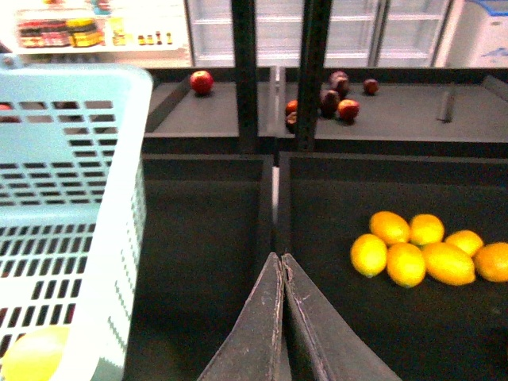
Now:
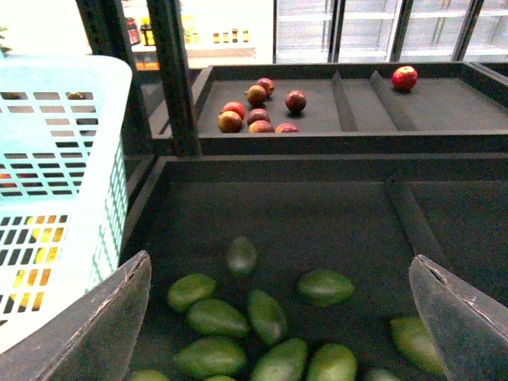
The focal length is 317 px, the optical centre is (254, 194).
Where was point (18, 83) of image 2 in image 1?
[38, 93]
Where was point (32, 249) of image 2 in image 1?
[53, 259]
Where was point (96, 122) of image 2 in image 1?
[115, 131]
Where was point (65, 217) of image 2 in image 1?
[84, 226]
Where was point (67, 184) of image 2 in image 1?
[84, 192]
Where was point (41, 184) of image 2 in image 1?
[59, 192]
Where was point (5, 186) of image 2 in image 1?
[23, 194]
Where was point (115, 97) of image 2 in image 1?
[137, 107]
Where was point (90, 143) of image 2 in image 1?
[110, 152]
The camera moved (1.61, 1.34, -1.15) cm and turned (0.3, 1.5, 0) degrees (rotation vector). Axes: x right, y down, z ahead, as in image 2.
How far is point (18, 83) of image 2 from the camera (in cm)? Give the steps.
In image 1: (38, 93)
Lens distortion: small
Corrected for the turn = (38, 93) rotated by (-0.3, -1.5, 0) degrees = (26, 93)
Disparity in y = 93 - 83 = 10 px
Pixels from centre = 93 - 194 = -101 px
Depth = (focal length * move down - pixels from centre * move ahead) / disparity = (317 * 1.34 - (-101) * (-1.15)) / 10 = (424.78 - 116.15) / 10 = 308.63 / 10 = 30.9 cm
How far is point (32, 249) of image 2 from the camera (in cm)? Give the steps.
In image 1: (53, 259)
Lens distortion: small
Corrected for the turn = (53, 259) rotated by (-0.3, -1.5, 0) degrees = (41, 262)
Disparity in y = 262 - 249 = 13 px
Pixels from centre = 262 - 194 = 68 px
Depth = (focal length * move down - pixels from centre * move ahead) / disparity = (317 * 1.34 - 68 * (-1.15)) / 13 = (424.78 - (-78.2)) / 13 = 502.98 / 13 = 38.7 cm
